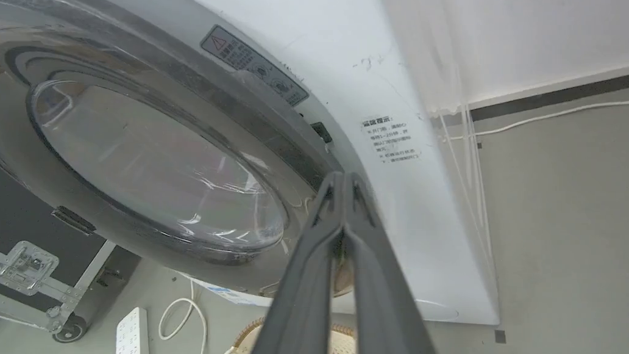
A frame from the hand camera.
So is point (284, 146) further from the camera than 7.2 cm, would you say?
yes

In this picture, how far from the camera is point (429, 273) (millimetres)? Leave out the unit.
370

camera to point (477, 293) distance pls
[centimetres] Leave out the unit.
38.8

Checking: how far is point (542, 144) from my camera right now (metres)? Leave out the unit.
0.666

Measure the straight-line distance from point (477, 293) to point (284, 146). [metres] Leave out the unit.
0.359

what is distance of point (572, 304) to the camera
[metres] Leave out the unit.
0.462

